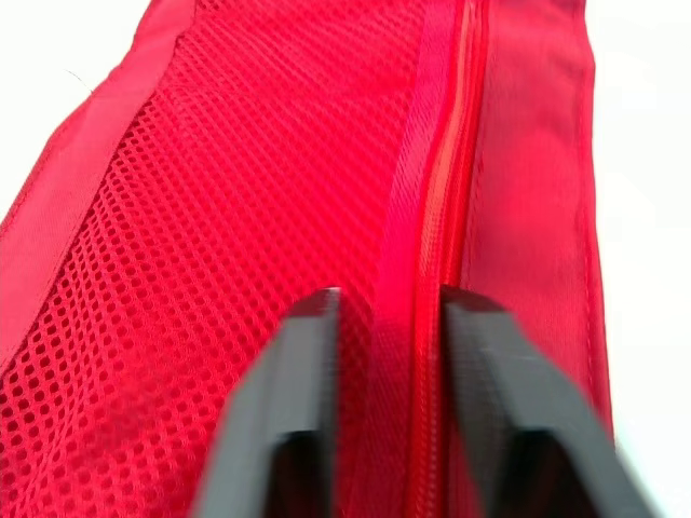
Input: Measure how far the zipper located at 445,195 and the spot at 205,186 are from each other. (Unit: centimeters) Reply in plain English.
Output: Going straight from the zipper located at 445,195 to the spot at 205,186 covers 7.4 centimeters.
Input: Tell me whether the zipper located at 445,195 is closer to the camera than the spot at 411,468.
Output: no
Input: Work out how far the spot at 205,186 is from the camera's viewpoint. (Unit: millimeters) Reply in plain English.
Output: In camera coordinates, the spot at 205,186 has a depth of 133 millimeters.
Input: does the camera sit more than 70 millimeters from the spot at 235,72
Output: yes
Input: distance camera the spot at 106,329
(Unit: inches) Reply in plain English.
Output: In this image, the depth of the spot at 106,329 is roughly 4.5 inches.
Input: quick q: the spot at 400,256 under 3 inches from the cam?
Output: no
